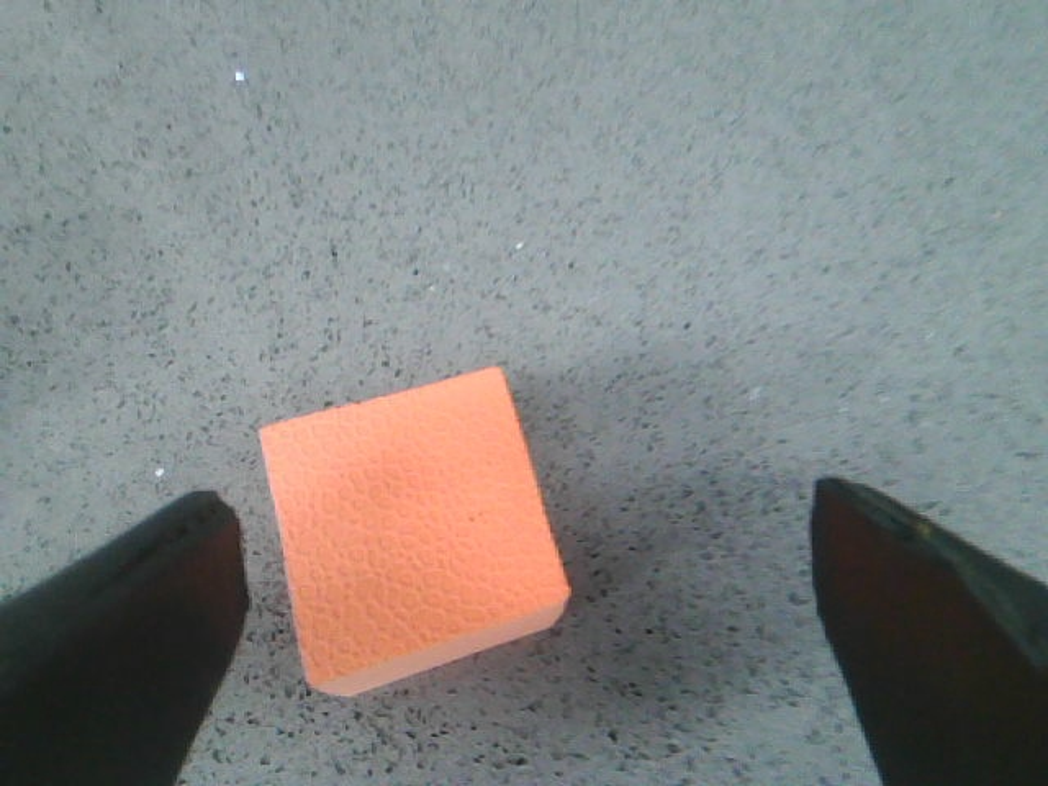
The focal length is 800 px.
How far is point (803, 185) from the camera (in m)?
0.304
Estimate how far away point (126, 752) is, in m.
0.074
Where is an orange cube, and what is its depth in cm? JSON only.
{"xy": [423, 560], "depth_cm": 17.8}
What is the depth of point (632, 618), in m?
0.235
